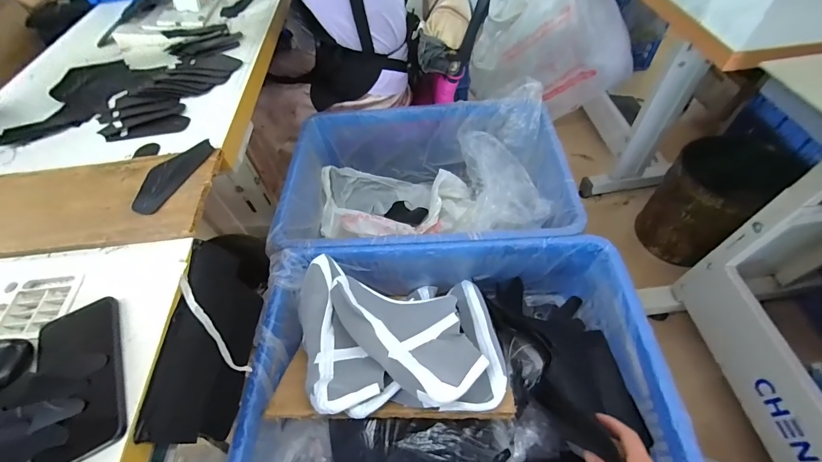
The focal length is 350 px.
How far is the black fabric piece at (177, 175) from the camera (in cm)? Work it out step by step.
Edges: (206, 139), (136, 212)
Physical size ≈ 14.7 cm
Apparent size = √((206 - 136)² + (212 - 139)²) = 101 px
Depth = focal length × physical size / apparent size = 350 × 14.7 / 101 = 50.9 cm
